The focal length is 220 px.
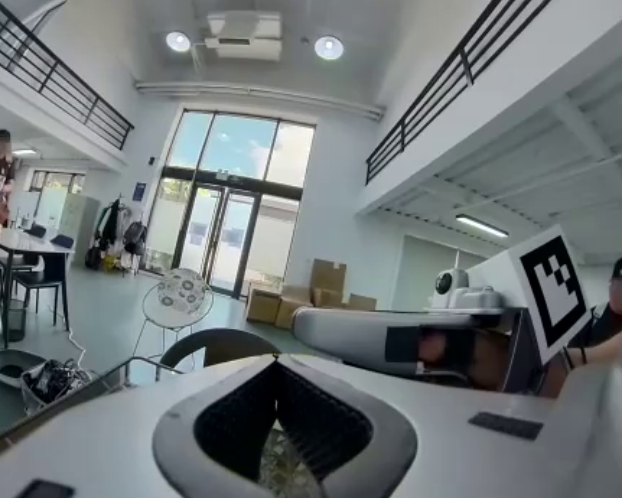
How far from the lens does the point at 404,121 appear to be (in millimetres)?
3017

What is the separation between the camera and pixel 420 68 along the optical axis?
2.864m

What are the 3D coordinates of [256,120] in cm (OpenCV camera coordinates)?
(-122.2, -308.6, 463.6)

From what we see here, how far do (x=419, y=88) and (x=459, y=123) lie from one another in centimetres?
197.4

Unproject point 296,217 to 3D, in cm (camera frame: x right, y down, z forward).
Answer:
(-29.7, -67.8, 459.5)

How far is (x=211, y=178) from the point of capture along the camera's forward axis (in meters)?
4.422

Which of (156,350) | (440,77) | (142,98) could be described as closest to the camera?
(156,350)

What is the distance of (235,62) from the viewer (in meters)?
3.806

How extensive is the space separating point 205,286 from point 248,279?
2.943 metres

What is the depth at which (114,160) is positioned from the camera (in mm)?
3439

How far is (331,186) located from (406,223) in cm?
181.9

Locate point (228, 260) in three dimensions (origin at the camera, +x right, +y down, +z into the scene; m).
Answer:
(-1.773, 0.252, 4.479)

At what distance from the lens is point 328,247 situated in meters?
4.420

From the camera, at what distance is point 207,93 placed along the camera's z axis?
13.265 ft

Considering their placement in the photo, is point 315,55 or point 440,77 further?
point 315,55

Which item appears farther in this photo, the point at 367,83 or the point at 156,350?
the point at 367,83

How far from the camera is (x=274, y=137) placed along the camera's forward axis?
15.271 ft

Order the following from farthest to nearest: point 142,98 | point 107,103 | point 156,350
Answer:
point 142,98, point 107,103, point 156,350

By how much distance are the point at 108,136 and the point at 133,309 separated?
4099mm

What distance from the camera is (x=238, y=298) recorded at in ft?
14.461

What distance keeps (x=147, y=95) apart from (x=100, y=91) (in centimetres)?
152.7

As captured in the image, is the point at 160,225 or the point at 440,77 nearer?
the point at 440,77

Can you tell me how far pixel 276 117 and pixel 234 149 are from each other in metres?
1.248
